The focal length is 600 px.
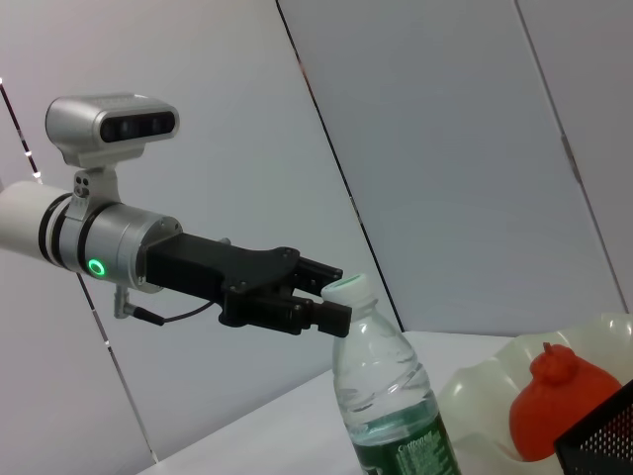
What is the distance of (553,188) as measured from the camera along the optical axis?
0.62 m

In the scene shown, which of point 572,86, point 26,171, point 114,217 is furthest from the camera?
point 26,171

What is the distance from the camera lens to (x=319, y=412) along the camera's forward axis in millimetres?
735

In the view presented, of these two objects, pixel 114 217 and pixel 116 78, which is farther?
pixel 116 78

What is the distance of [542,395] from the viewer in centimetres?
42.4

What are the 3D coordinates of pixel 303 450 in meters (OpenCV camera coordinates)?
(-0.021, 0.224, 0.639)

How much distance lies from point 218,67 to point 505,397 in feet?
2.06

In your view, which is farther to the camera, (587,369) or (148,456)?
(148,456)

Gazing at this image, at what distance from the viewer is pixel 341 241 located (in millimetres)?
940

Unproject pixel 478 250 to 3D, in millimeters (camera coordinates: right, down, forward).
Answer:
(192, 14, 745)

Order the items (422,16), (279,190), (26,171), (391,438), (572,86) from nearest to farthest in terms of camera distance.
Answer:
(391,438) → (572,86) → (422,16) → (26,171) → (279,190)

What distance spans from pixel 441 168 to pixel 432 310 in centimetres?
23.0

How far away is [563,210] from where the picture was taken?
0.62m

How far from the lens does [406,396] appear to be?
362 millimetres

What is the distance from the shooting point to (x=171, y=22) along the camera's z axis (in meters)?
0.87

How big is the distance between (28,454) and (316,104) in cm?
62.7

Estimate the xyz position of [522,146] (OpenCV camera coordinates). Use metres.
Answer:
(0.208, -0.096, 0.630)

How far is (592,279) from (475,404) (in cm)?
21.8

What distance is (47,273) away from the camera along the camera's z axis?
78.3 centimetres

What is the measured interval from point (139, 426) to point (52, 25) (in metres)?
0.55

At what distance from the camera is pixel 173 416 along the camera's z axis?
32.43 inches

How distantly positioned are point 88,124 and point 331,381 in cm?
55.6

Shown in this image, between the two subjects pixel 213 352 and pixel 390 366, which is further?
pixel 213 352
